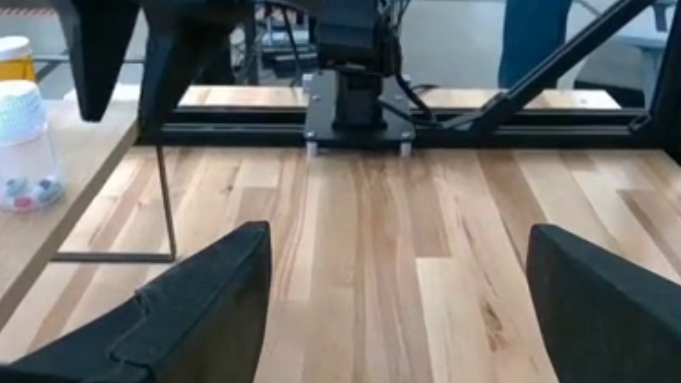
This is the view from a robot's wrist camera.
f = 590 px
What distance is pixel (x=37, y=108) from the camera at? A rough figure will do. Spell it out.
Thirty-two centimetres.

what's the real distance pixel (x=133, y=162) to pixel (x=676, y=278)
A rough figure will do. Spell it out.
Fifty-five centimetres.

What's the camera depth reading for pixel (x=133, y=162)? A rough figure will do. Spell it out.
Sixty-six centimetres.

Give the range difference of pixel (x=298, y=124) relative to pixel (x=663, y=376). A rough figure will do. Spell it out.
Sixty-five centimetres.

